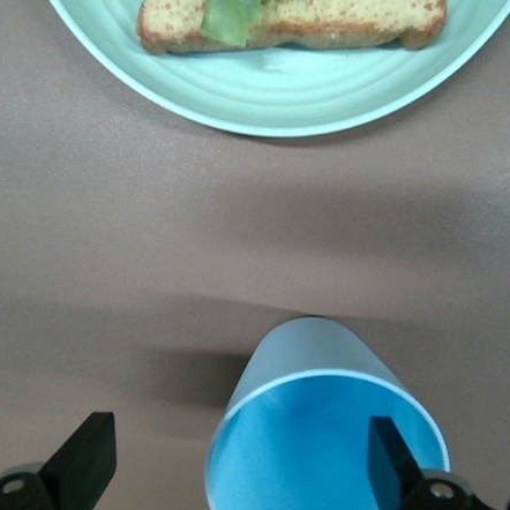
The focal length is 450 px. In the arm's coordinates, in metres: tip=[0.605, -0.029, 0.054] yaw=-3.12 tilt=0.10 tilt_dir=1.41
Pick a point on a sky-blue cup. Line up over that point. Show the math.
Sky-blue cup: at (285, 469)
Spot straight below the gripper: (244, 426)
Error right in the image ≈ 0.016 m
Error up in the image ≈ -0.025 m
Image right, in the arm's axes = (cos(yaw), sin(yaw)) = (cos(-3.12), sin(-3.12)) = (-1.000, -0.022)
Image up, in the arm's axes = (-sin(yaw), cos(yaw)) = (0.022, -1.000)
Move = error right * image right + error up * image up = 0.016 * (-1.000, -0.022) + (-0.025) * (0.022, -1.000) = (-0.017, 0.025) m
Goal = tip + move = (0.605, -0.029) + (-0.017, 0.025) = (0.588, -0.004) m
Distance to move = sqrt((-0.017)^2 + 0.025^2) = 0.030 m
Lined up already (within 0.02 m)? 0.030 >= 0.02, so no
